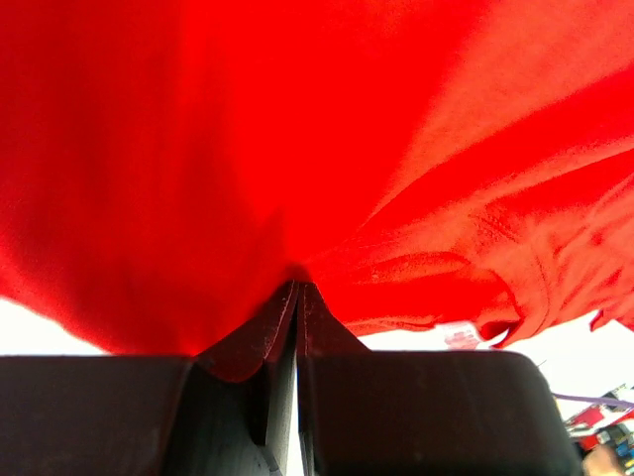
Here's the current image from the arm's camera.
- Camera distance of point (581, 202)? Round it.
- Around 19 cm
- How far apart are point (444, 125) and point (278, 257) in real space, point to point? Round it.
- Around 8 cm
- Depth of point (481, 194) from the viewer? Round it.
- Around 17 cm
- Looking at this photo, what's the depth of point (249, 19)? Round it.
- Around 11 cm
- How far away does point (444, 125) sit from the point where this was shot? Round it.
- Around 15 cm
